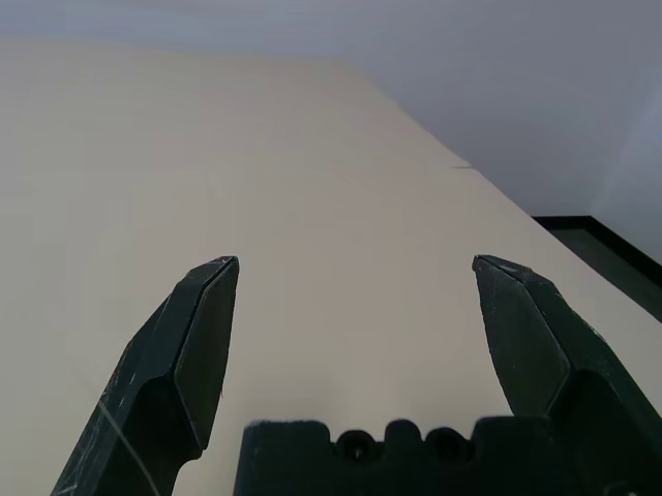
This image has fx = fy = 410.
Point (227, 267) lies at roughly 112 mm from the camera.
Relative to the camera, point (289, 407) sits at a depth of 193 mm.
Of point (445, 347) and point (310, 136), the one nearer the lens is point (445, 347).
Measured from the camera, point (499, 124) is 1203 mm away.
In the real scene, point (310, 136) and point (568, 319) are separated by 454 mm, point to point.
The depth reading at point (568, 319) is 85 mm.
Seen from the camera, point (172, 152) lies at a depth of 419 mm.
